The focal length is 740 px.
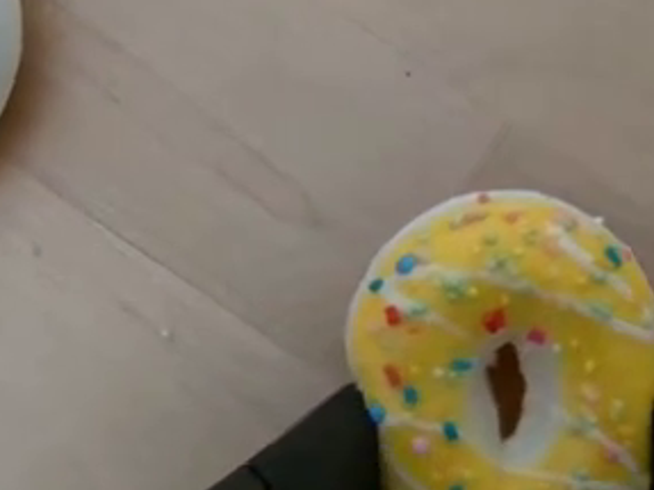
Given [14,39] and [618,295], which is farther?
[14,39]

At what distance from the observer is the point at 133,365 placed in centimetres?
9.8

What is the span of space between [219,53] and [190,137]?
0.011 meters

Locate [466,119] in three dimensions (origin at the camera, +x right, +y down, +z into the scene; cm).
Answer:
(1.8, -1.6, 9.5)

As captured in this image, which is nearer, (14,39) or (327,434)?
(327,434)

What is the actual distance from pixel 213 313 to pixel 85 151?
26 mm

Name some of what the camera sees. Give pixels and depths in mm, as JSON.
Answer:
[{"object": "yellow sprinkled donut", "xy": [504, 397], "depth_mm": 88}]

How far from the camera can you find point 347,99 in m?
0.097

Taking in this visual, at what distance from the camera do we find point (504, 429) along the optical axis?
87mm

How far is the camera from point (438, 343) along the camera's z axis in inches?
3.39

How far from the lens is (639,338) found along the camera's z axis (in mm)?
83

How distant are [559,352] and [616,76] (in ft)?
0.124

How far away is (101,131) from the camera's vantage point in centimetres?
10.0

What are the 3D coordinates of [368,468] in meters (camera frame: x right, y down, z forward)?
(0.005, 0.025, 0.083)

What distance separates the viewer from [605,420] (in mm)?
83

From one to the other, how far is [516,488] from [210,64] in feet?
0.214

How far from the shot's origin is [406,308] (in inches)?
3.40

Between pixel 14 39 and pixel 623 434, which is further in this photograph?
pixel 14 39
